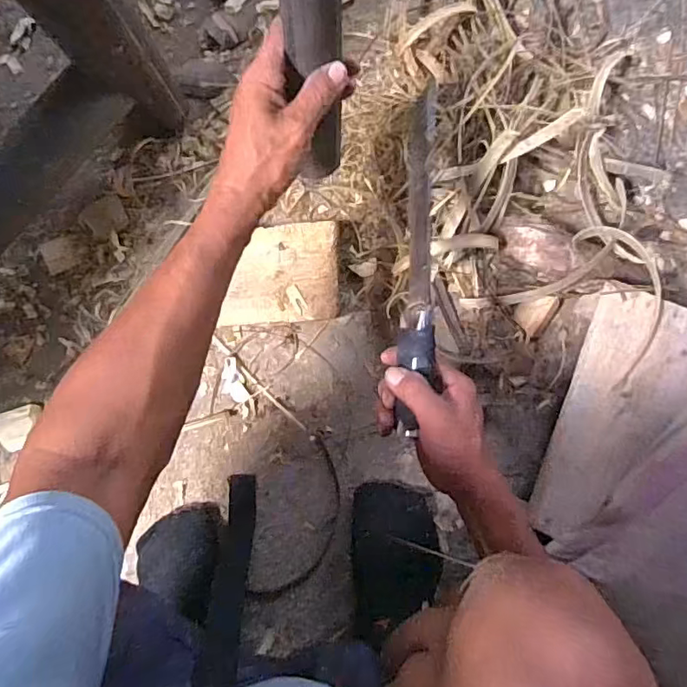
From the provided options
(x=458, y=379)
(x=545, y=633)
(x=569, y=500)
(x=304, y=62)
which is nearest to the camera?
(x=545, y=633)

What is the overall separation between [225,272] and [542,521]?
40.5cm

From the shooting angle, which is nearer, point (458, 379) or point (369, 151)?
point (458, 379)

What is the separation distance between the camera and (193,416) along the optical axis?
661mm

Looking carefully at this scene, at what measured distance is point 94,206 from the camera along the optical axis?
66.1 centimetres

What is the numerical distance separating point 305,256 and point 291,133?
233 mm

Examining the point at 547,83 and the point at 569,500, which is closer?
the point at 569,500

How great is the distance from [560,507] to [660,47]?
0.568 metres

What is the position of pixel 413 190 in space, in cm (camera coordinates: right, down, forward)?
(6.7, -14.6, 52.1)

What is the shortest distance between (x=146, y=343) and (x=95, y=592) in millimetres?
156

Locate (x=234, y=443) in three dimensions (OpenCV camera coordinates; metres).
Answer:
(-0.132, 0.121, 0.660)

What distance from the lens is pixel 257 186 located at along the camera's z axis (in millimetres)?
408

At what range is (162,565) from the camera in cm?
63.2

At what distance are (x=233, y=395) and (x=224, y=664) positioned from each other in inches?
11.92

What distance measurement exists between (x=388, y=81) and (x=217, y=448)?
19.38 inches

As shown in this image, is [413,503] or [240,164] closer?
[240,164]

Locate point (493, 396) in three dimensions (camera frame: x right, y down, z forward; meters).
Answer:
(0.179, 0.064, 0.651)

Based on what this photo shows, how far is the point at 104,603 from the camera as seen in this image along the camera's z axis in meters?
0.281

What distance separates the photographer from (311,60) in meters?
0.402

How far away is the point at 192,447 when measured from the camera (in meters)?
0.657

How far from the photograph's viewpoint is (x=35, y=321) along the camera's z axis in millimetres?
658

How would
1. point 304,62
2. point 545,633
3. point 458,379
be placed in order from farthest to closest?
1. point 458,379
2. point 304,62
3. point 545,633

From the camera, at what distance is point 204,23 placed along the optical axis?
2.207 ft
